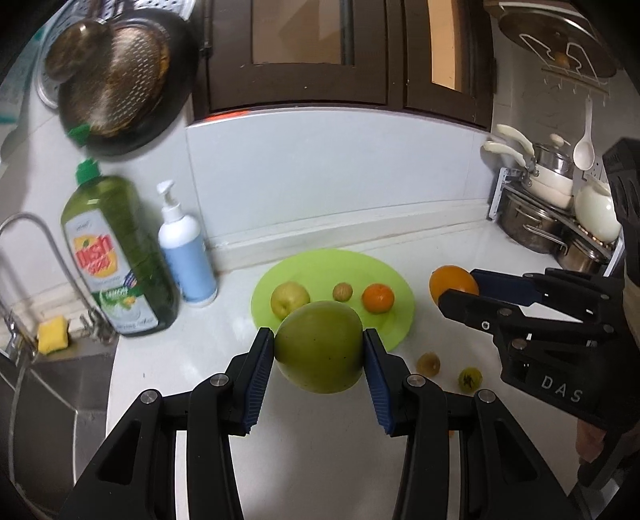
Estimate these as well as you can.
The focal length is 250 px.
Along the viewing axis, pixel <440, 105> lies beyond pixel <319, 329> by 32.6cm.
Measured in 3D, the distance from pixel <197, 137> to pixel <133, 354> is 32.1cm.
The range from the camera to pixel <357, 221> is 45.2cm.
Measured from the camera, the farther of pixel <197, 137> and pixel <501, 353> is pixel <197, 137>.
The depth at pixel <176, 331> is 30.2cm.
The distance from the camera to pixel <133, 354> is 26.1cm.
